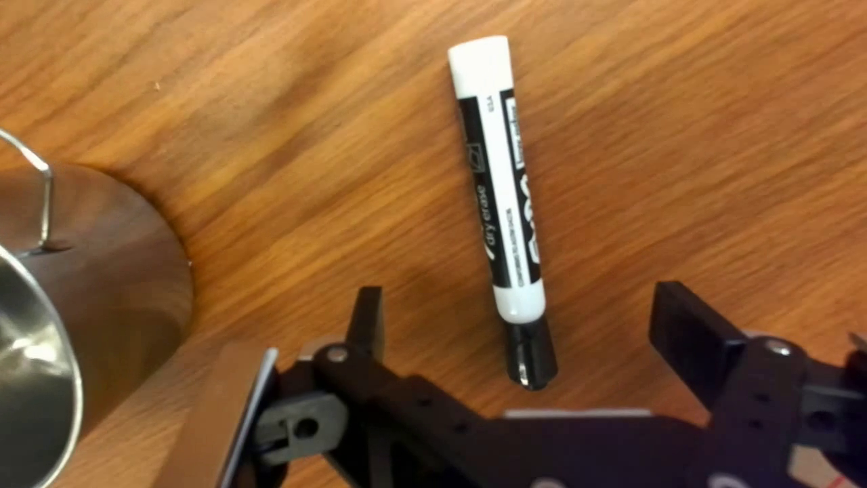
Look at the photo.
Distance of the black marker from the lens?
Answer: I'd say 16.9 centimeters.
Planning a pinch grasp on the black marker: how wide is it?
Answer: I'd put it at 1.9 centimeters.
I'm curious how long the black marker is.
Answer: It measures roughly 12.7 centimeters.
